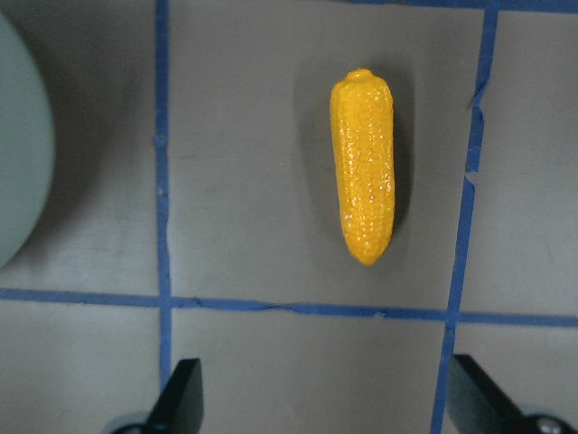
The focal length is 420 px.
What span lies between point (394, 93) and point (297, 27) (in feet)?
0.280

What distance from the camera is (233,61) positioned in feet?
1.007

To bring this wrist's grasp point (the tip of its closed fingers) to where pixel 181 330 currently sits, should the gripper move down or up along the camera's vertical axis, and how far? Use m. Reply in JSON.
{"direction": "down", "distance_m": 0.038}

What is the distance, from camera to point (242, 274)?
340mm

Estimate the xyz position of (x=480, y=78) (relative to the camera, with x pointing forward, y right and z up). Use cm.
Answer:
(30.5, 13.7, 10.0)

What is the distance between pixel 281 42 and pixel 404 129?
111 mm

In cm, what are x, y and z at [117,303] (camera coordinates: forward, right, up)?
(34.8, -14.7, -7.4)

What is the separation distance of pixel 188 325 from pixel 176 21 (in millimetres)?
238

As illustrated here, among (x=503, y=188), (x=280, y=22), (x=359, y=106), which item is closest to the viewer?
(x=359, y=106)

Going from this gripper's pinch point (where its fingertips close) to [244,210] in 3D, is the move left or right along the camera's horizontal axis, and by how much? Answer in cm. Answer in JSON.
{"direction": "left", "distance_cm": 5.0}

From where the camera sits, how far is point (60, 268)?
34.3 centimetres

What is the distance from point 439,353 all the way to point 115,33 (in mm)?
358

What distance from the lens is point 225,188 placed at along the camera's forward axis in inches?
12.84

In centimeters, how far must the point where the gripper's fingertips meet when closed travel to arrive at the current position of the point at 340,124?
17.3

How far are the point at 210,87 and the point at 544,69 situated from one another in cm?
24.5

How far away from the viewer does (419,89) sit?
308 millimetres

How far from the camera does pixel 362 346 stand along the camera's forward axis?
13.82 inches

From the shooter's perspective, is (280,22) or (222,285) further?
(222,285)

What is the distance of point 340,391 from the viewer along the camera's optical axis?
1.180 feet

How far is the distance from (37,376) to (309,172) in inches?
11.70

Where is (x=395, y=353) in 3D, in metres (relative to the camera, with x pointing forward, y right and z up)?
(0.352, 0.085, -0.118)

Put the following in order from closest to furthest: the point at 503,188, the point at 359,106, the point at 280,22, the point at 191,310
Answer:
the point at 359,106 < the point at 280,22 < the point at 503,188 < the point at 191,310

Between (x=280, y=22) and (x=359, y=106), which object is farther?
(x=280, y=22)

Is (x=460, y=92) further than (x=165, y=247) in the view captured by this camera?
No

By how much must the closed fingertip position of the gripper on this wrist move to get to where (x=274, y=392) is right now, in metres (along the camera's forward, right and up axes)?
(0.202, -0.028, -0.095)

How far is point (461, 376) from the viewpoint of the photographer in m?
0.134

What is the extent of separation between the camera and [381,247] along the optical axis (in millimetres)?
304
